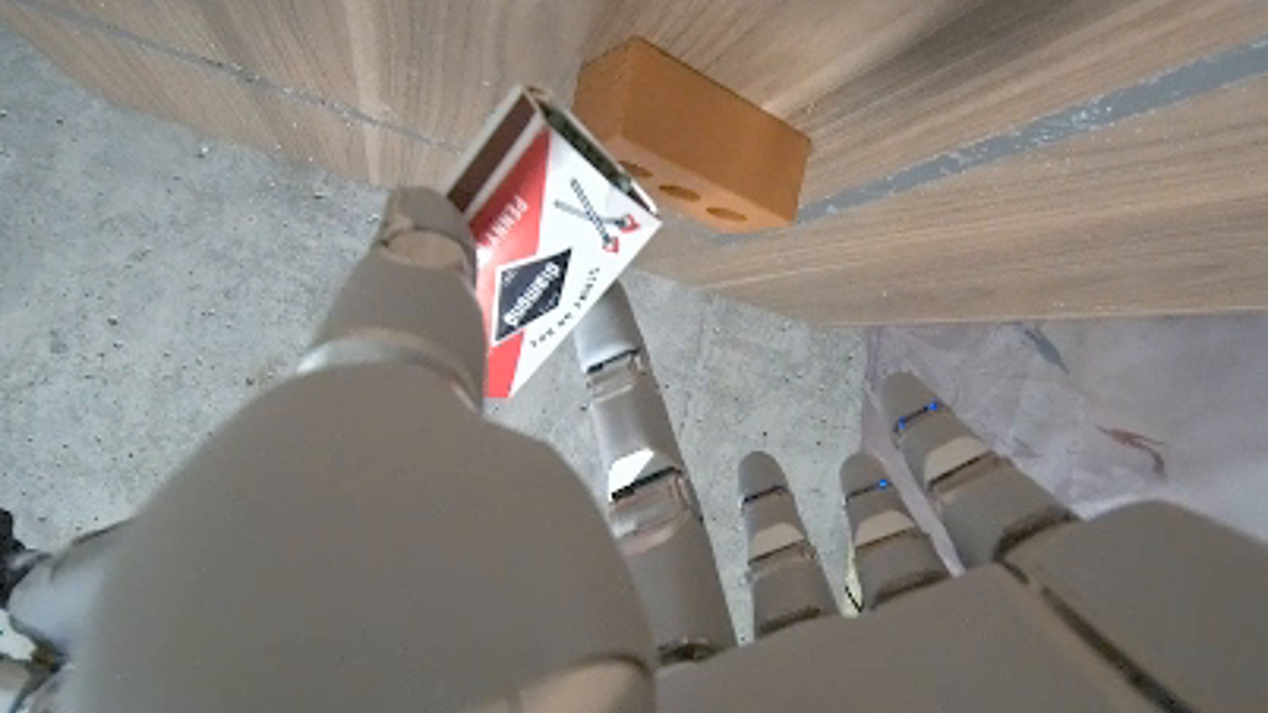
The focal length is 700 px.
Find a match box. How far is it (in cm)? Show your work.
Position in the image: (540, 247)
Edge pixels: (453, 190), (587, 304)
Span in the image = √((587 − 453)² + (304 − 190)²) = 176 px
Actual span ≈ 3.2 cm
Depth = focal length × actual span / span in the image = 700 × 3.2 / 176 = 12.7 cm
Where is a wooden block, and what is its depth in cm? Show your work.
Position in the image: (692, 130)
Edge pixels: (577, 80), (795, 208)
Span in the image = √((795 − 577)² + (208 − 80)²) = 253 px
Actual span ≈ 10.9 cm
Depth = focal length × actual span / span in the image = 700 × 10.9 / 253 = 30.2 cm
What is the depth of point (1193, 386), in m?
0.453
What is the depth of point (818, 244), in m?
0.502
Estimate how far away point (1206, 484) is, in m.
0.432
